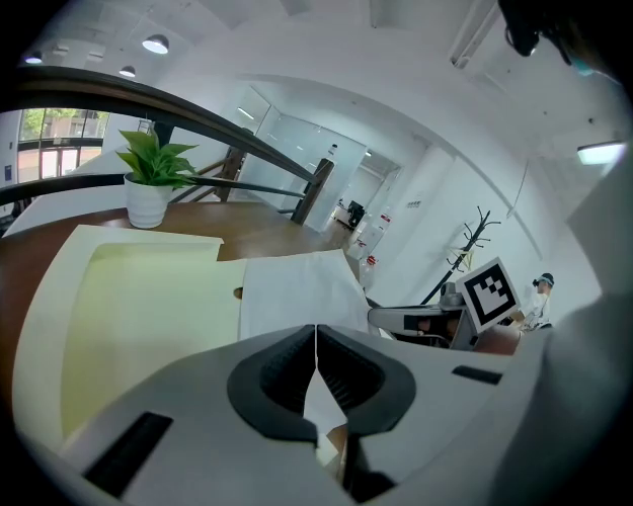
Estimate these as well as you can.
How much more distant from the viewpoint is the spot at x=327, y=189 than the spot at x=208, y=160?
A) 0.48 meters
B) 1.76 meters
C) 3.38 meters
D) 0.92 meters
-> B
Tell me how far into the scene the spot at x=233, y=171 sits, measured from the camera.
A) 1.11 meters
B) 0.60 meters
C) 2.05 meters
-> C
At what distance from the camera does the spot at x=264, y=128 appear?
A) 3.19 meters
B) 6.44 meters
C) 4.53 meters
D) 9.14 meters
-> A
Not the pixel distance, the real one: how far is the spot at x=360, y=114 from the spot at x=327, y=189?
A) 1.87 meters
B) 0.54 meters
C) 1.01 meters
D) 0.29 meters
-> A
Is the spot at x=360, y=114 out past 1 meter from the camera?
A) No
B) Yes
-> B
